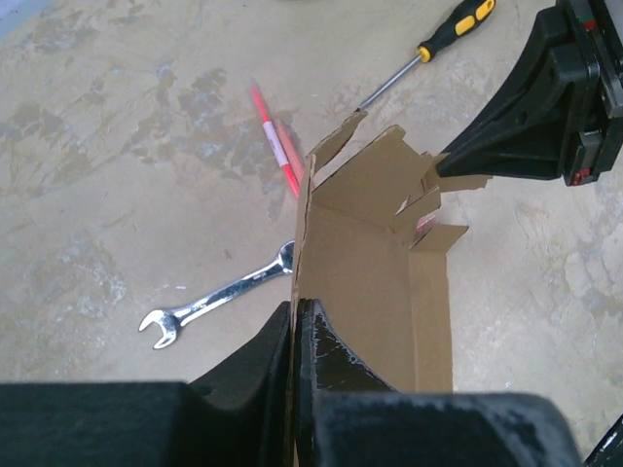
Q: How far does the yellow-handled screwdriver at column 425, row 49 lie from the point of view of this shot?
A. 27.7 centimetres
B. 42.9 centimetres
A: B.
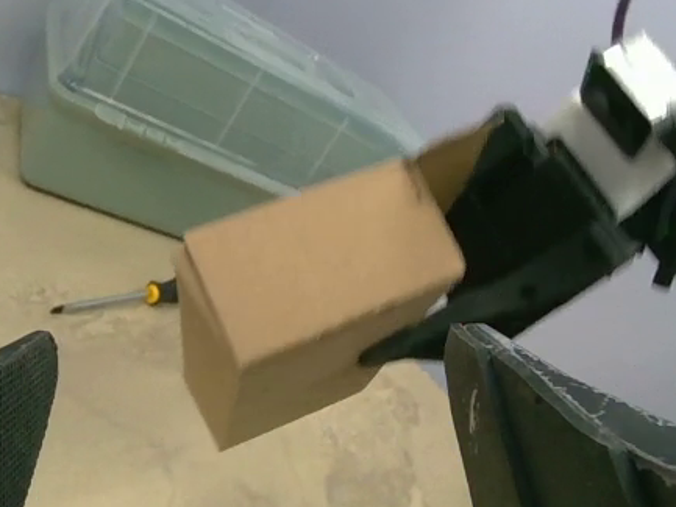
Q: How far does the screwdriver at column 114, row 300 lie from the point of view of this shot?
A. 95.4 centimetres
B. 55.8 centimetres
A: B.
